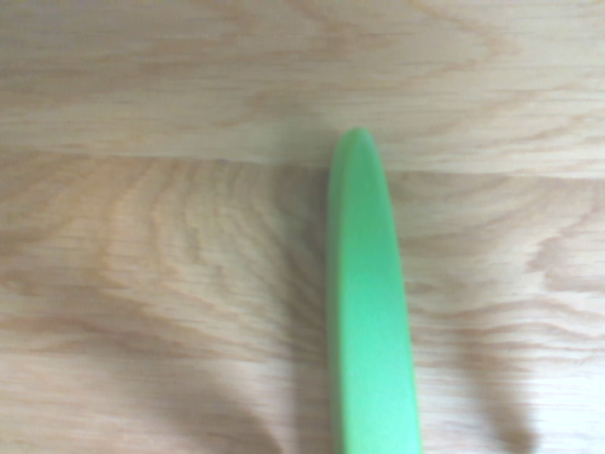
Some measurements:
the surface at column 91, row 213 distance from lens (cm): 14.1
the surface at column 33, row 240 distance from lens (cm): 14.1
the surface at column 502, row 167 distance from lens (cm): 14.3
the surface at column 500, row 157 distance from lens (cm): 14.3
